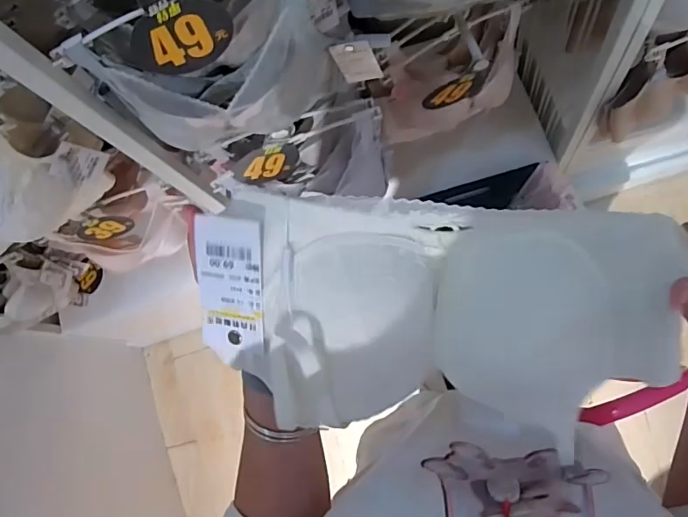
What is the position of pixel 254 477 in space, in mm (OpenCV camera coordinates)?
(-75, 178, 411)

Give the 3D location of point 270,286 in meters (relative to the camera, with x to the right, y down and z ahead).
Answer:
(-0.045, 0.017, 0.327)

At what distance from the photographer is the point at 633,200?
1414 millimetres

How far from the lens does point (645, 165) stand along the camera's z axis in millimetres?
1334

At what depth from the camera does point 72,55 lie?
45.1 centimetres

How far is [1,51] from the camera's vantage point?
15.19 inches

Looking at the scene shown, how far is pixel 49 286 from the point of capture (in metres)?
0.93

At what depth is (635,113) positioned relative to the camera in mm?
829

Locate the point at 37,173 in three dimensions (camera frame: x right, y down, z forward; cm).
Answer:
(-37.0, -10.7, 57.1)

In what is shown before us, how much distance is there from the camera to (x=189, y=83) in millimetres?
549

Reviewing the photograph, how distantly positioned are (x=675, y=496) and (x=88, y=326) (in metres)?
1.31

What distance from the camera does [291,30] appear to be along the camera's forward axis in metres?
0.49

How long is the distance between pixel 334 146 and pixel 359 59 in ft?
0.87

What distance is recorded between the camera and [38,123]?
0.57 meters

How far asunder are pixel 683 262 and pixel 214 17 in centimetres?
43.2
